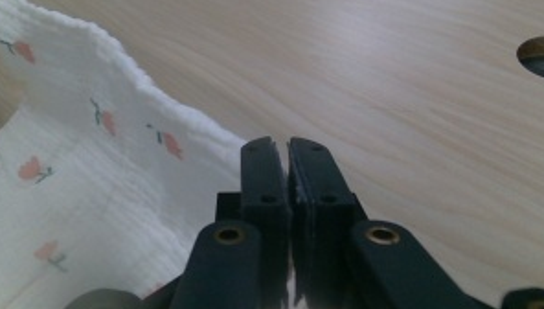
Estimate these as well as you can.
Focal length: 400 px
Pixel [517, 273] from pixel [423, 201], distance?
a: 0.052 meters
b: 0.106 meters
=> a
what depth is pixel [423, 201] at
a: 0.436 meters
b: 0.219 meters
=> b
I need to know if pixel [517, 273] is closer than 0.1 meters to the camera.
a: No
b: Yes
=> a
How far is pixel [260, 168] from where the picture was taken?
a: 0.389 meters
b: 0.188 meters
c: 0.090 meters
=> c
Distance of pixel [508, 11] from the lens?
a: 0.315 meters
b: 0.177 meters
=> a
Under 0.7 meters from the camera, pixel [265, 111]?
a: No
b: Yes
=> b
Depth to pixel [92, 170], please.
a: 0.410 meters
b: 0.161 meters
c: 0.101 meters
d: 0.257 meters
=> d
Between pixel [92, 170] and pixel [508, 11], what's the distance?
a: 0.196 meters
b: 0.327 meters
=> b
